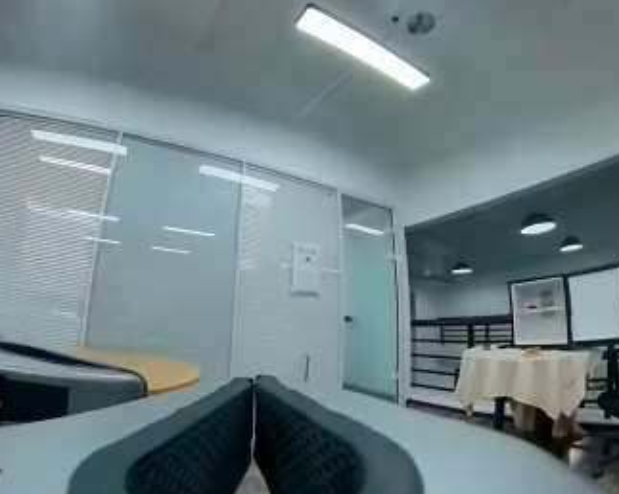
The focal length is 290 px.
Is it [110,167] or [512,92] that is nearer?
[110,167]

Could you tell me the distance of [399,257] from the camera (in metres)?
3.558

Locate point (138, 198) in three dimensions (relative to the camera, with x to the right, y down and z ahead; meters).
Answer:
(-1.293, -0.374, 1.939)

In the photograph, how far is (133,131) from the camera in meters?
1.985

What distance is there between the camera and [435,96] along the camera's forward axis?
304.7 centimetres

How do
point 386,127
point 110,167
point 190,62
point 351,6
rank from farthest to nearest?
1. point 386,127
2. point 190,62
3. point 351,6
4. point 110,167

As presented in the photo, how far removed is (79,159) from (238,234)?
1.423m

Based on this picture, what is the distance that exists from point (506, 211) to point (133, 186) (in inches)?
187.44

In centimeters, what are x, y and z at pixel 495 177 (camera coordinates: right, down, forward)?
(191.4, -68.6, 274.1)

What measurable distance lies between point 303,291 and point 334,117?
6.912 feet

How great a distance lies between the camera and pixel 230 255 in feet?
7.542

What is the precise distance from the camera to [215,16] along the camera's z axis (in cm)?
203.9

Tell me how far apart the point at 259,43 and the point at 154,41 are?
101.7 cm

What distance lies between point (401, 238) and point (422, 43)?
2206 millimetres

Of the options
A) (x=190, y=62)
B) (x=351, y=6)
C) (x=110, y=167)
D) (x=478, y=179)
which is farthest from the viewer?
(x=478, y=179)

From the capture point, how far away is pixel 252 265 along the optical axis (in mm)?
2390

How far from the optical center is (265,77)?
107.86 inches

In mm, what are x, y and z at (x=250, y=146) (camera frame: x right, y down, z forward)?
(-569, -999, 2708)

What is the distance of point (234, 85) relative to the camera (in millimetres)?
2724

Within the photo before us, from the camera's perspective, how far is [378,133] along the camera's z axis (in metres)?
3.532

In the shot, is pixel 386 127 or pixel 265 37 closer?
pixel 265 37

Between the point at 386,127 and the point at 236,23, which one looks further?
the point at 386,127

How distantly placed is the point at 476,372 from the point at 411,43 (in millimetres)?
2913
